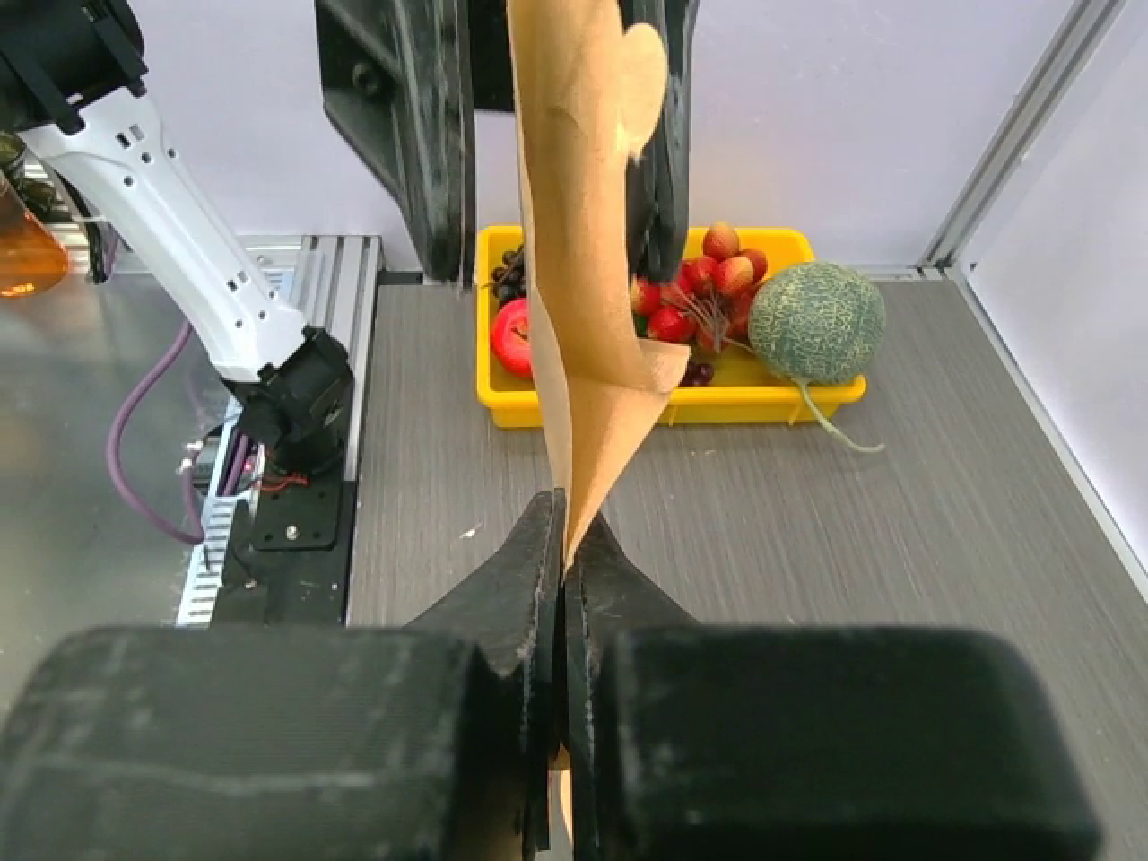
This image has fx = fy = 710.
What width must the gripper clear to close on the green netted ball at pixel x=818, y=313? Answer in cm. 11.5 centimeters
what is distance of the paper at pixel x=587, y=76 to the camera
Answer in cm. 10.2 centimeters
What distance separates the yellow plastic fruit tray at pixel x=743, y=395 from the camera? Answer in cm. 66.2 centimeters
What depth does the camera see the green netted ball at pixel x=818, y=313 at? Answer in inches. 23.7 inches
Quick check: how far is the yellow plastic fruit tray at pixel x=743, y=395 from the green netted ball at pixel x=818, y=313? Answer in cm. 10.4 centimeters
